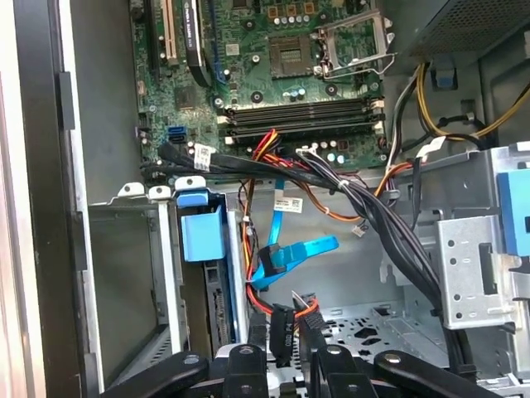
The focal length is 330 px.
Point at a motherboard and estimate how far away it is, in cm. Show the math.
Pixel: (230, 70)
Endpoints: (137, 84), (381, 84)
Apparent span = 381 - 137 = 244 px
Actual span: about 24.5 cm
Distance = focal length * actual span / apparent span = 330 * 24.5 / 244 = 33.1 cm
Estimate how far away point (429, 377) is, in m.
0.096
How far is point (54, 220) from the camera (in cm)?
17.0
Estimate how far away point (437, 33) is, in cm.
26.1
